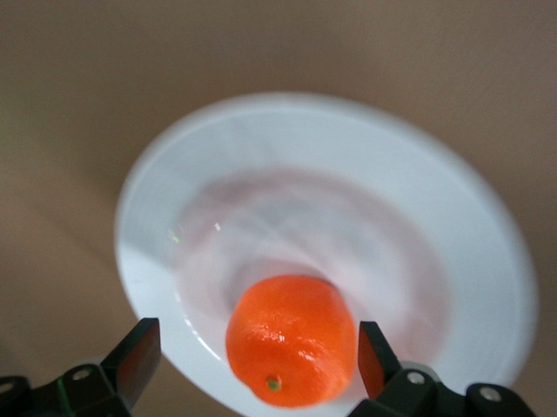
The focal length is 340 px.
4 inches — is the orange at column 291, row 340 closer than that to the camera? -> No
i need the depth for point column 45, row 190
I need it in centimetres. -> 23
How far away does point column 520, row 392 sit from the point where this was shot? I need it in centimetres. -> 19
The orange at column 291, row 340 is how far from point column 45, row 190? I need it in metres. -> 0.20
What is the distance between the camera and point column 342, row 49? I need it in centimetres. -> 14
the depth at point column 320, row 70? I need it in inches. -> 6
